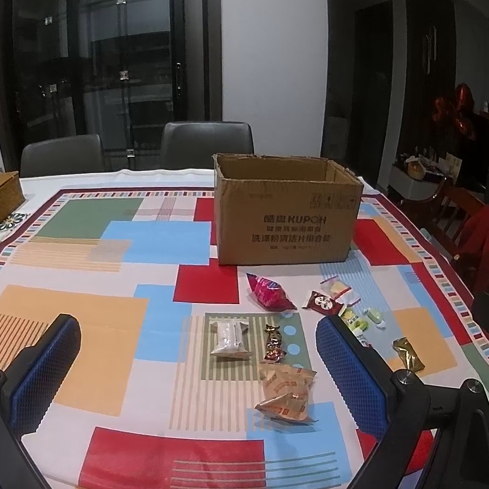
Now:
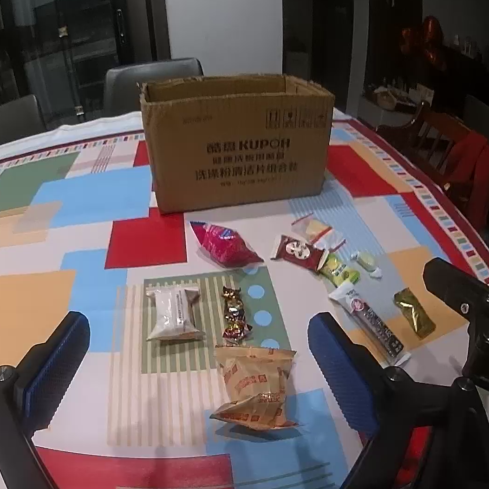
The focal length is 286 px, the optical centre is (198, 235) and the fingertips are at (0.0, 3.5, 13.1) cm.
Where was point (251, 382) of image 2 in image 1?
[286, 385]
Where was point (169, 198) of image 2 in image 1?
[229, 253]
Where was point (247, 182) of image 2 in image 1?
[290, 247]
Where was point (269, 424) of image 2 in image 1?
[294, 417]
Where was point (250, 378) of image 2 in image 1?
[285, 382]
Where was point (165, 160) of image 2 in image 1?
[231, 224]
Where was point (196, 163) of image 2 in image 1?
[254, 229]
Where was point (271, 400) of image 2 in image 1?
[299, 398]
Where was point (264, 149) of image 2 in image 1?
[306, 223]
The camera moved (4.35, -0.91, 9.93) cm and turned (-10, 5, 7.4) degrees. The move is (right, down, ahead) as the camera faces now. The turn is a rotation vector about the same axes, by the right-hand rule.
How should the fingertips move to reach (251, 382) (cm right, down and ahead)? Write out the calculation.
Same point in image 1: (286, 385)
Lens distortion: too large to triangulate
Estimated depth ≈ 17.8 cm
Right of the camera ≈ 3.7 cm
Down from the camera ≈ 10.2 cm
From the fingertips = (right, down, depth) - fingertips = (3.7, 10.2, 17.8) - (0.0, 3.5, 13.1) = (3.7, 6.7, 4.7) cm
Would closing now pinch that exact spot? no
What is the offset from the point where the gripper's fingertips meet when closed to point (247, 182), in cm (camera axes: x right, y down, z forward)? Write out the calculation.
Same point in image 1: (290, 247)
Lens distortion: too large to triangulate
Estimated depth ≈ 35.9 cm
Right of the camera ≈ 6.3 cm
Down from the camera ≈ -6.8 cm
From the fingertips = (right, down, depth) - fingertips = (6.3, -6.8, 35.9) - (0.0, 3.5, 13.1) = (6.3, -10.3, 22.8) cm
Would closing now pinch that exact spot? no
